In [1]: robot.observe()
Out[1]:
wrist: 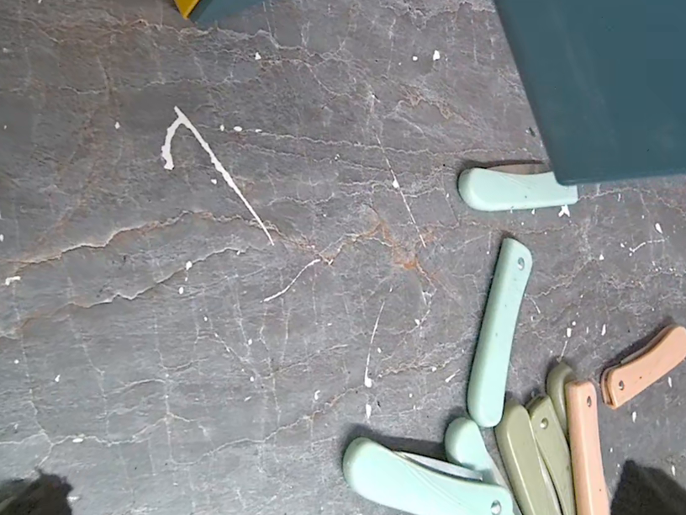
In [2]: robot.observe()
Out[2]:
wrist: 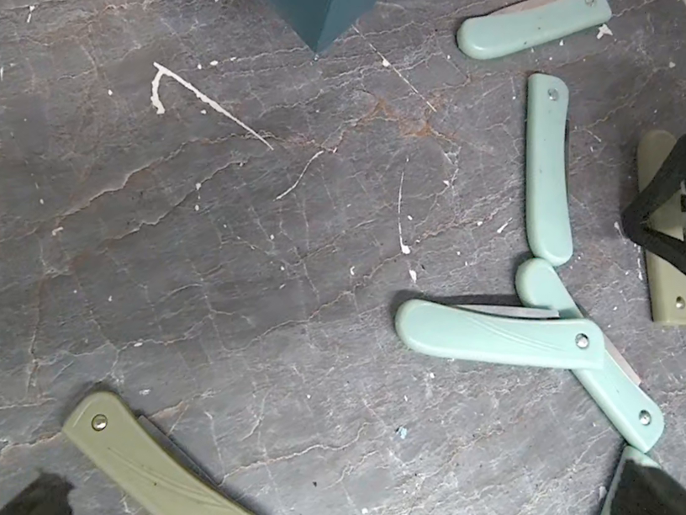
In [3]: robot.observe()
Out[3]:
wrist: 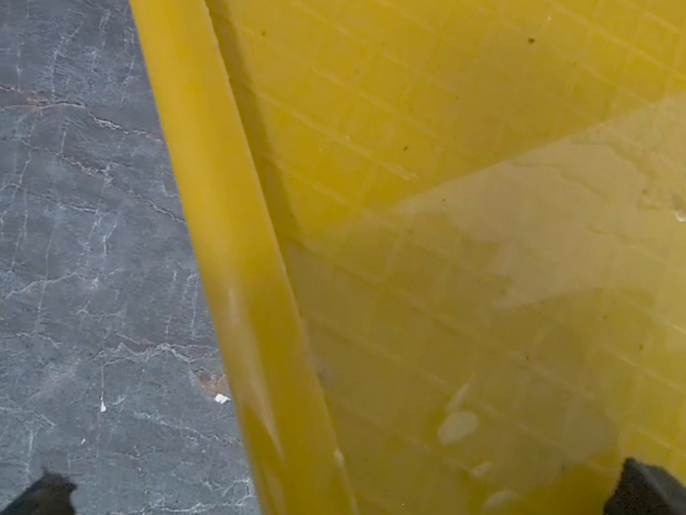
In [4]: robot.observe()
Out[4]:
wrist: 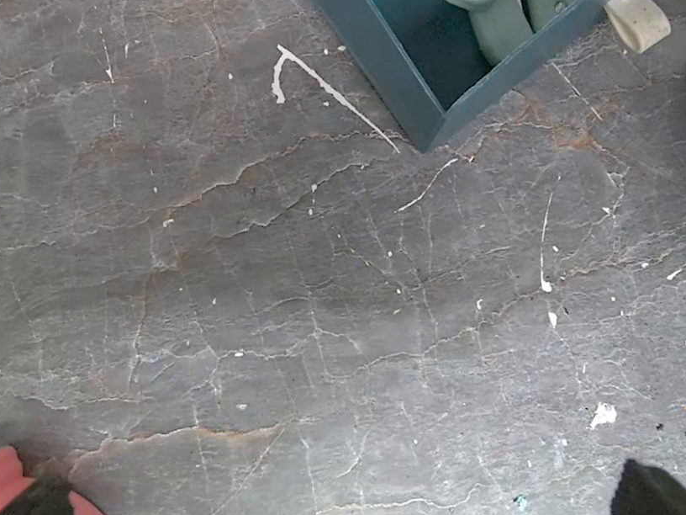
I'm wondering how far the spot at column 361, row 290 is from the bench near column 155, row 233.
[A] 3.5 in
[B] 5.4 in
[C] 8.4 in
[A]

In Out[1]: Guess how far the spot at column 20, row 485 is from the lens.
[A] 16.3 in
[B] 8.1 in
[B]

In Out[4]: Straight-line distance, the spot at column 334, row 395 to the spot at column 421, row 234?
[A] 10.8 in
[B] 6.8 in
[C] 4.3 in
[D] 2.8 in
[D]

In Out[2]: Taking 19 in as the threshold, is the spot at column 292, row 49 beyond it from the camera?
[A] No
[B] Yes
[A]

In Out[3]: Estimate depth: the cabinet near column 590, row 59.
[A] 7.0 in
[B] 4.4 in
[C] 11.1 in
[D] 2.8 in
[B]

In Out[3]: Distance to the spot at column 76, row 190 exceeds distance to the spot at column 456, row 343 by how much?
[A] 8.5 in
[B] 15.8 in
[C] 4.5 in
[A]

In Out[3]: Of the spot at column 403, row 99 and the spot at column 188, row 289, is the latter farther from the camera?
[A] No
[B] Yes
[B]

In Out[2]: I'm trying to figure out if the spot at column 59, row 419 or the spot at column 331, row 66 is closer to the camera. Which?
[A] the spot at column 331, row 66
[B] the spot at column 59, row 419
[B]

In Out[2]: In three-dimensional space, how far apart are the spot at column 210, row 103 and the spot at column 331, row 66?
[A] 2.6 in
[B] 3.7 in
[A]

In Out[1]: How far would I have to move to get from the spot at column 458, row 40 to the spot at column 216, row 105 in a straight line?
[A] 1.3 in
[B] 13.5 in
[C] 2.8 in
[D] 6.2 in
[D]

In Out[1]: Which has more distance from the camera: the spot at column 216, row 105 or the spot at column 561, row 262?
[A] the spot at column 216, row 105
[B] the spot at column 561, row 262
[B]

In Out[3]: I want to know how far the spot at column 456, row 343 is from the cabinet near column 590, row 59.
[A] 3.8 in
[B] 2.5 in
[B]

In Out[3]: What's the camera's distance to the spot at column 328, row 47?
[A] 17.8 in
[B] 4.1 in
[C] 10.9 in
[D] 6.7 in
[B]

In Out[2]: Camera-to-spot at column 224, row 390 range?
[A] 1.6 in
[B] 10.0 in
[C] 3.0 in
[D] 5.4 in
[B]

